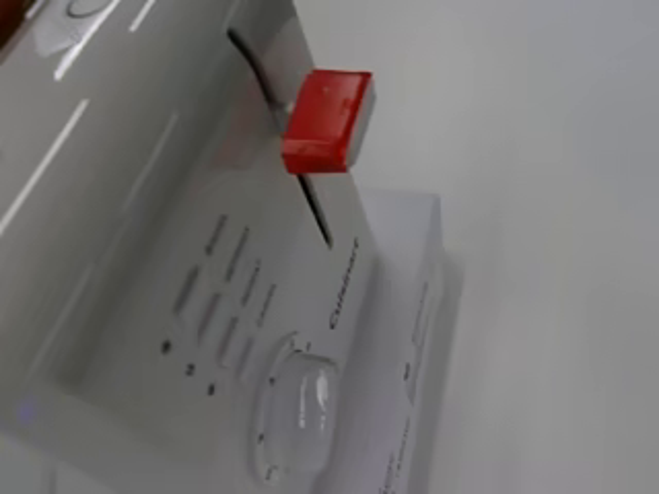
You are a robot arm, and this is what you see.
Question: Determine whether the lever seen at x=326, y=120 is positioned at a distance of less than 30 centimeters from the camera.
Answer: Yep.

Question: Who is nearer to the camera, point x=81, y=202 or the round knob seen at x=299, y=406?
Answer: Point x=81, y=202.

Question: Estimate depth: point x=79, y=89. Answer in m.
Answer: About 0.142 meters.

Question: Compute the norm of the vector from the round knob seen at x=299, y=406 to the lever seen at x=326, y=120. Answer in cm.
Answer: About 10.0 centimeters.

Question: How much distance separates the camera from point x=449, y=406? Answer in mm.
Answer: About 325 millimeters.

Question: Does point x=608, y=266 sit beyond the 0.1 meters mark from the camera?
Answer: Yep.

